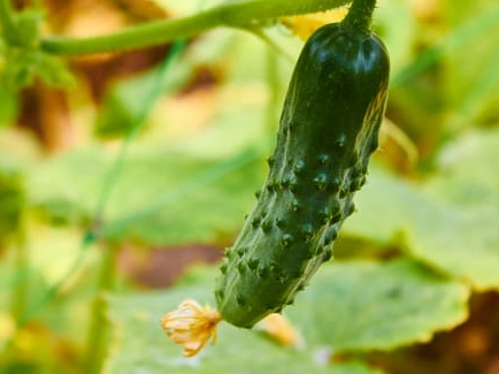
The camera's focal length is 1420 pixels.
Operator: Longest visible extent of the dark green cucumber @ (x=309, y=173)? Measure in centimeters. Digits only.
Robot: 10.0
Operator: Compute the depth of the dark green cucumber @ (x=309, y=173) in camera coordinates. Measure in centimeters. Digits only.
Robot: 44.2
Operator: What's the actual width across the dark green cucumber @ (x=309, y=173)? Measure in centimeters. Digits only.
Robot: 2.9
